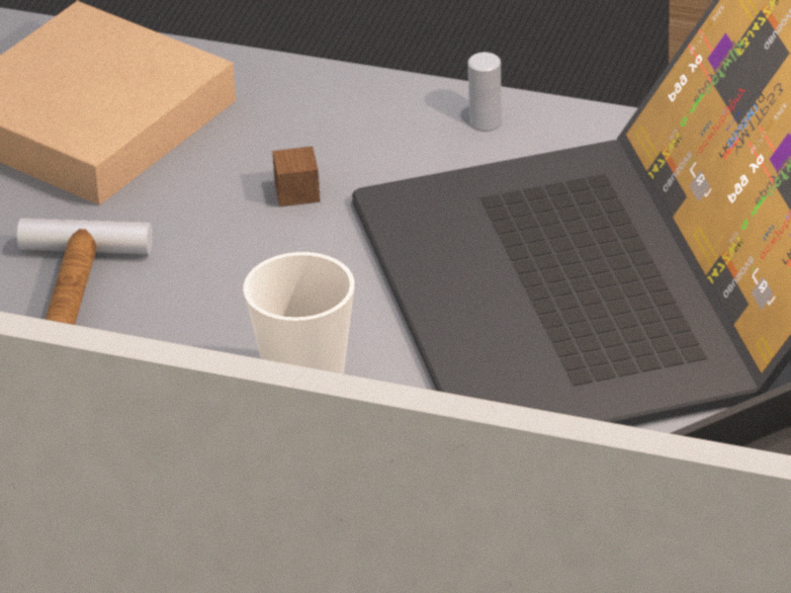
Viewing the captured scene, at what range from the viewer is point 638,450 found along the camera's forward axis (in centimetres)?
204.0

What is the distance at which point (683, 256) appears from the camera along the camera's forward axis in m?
2.960

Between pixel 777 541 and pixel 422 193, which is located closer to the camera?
pixel 777 541

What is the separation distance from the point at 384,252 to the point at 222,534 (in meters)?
0.817

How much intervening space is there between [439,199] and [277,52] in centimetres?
28.6

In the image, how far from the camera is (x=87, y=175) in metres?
3.052

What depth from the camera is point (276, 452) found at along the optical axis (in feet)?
6.992

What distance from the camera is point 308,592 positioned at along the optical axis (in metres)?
2.194

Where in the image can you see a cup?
(302, 309)

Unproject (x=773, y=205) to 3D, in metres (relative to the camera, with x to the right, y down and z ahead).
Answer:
(0.303, -0.073, 2.876)

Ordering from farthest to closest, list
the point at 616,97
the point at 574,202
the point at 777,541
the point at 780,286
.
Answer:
the point at 616,97, the point at 574,202, the point at 780,286, the point at 777,541

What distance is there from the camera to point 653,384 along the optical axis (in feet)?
9.283

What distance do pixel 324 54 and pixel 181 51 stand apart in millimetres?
1761

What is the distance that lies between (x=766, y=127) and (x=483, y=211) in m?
0.259

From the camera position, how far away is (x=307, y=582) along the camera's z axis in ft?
7.183

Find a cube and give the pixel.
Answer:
(296,176)

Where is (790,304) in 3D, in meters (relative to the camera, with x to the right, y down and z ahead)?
(0.310, 0.007, 2.818)

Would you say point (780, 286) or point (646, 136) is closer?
point (780, 286)

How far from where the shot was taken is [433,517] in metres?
2.122
